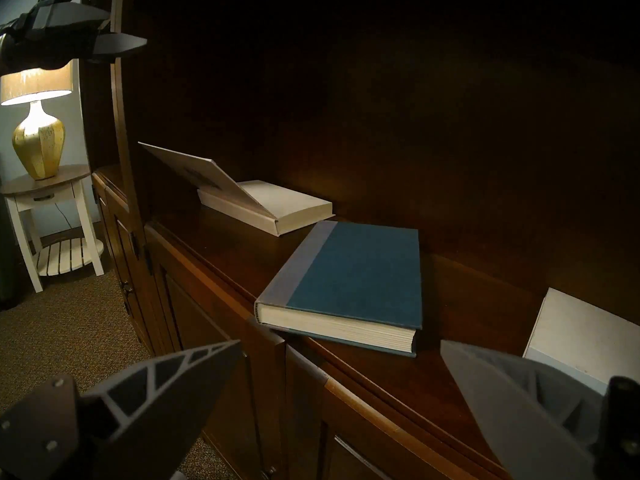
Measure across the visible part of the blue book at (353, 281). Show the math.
True size ≈ 16.0 cm
Endpoints: (281, 269), (421, 294)
Size in the image = √((421 - 281)² + (294 - 269)²) = 142 px
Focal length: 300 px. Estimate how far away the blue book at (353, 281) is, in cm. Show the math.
Depth = focal length × true size / size in the image = 300 × 16.0 / 142 = 33.8 cm
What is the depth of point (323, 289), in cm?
31.0
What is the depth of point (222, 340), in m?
0.406
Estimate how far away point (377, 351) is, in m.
0.284
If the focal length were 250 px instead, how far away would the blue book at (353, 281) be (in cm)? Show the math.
Depth = focal length × true size / size in the image = 250 × 16.0 / 142 = 28.2 cm
